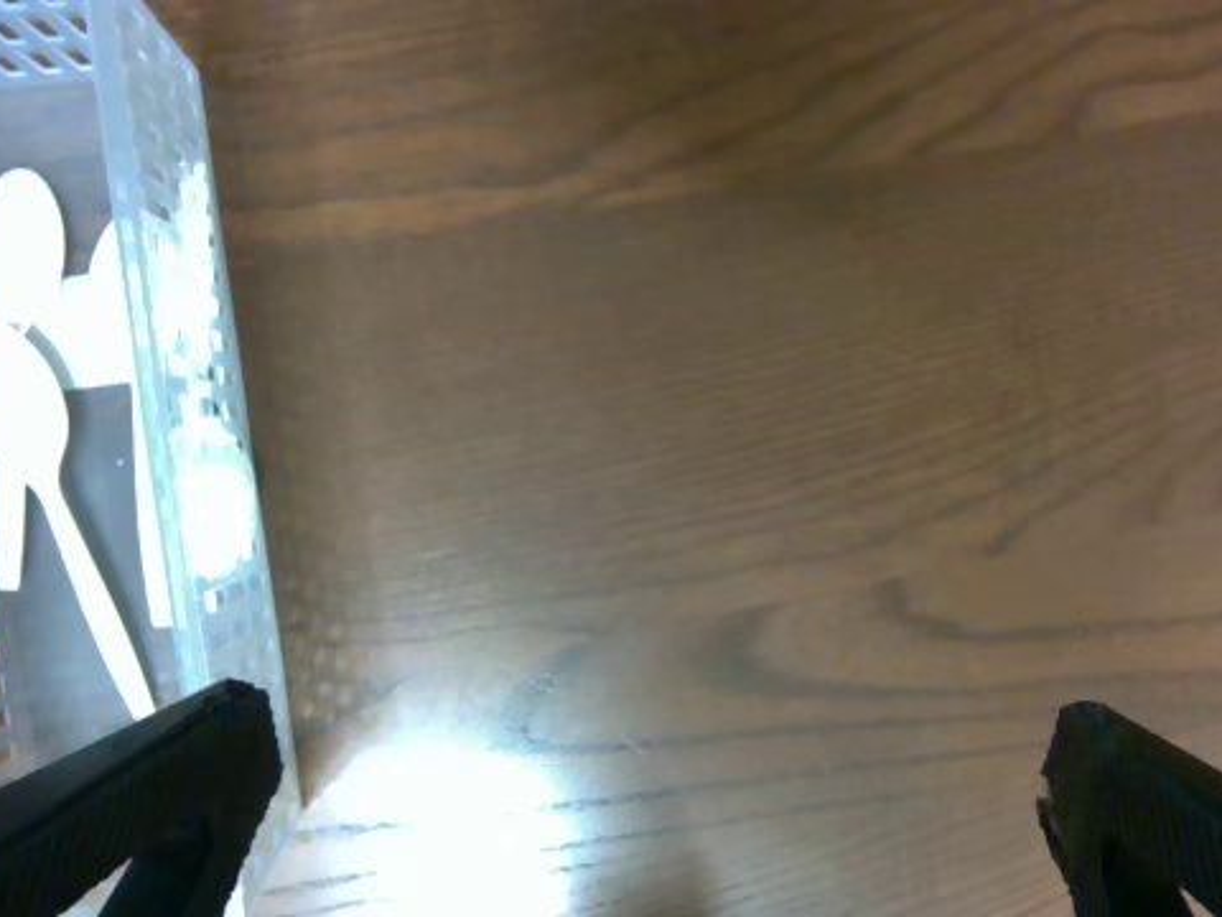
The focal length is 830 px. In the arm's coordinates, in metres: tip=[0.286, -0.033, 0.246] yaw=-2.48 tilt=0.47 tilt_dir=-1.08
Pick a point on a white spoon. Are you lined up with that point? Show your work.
White spoon: pixel (14, 240)
Spot straight below the gripper: (605, 555)
Error right in the picture ≈ -0.238 m
Error up in the picture ≈ 0.127 m
Picture right, in the arm's axes = (cos(yaw), sin(yaw)) = (cos(-2.48), sin(-2.48)) = (-0.789, -0.614)
Picture up, in the arm's axes = (-sin(yaw), cos(yaw)) = (0.614, -0.789)
Move = error right × picture right + error up × picture up = -0.238 × (-0.789, -0.614) + 0.127 × (0.614, -0.789) = (0.266, 0.046) m
Goal = tip + move = (0.286, -0.033) + (0.266, 0.046) = (0.552, 0.013) m
Distance to move = √(0.266² + 0.046²) = 0.270 m
Lined up (within 0.02 m)? 0.270 ≥ 0.02, so no
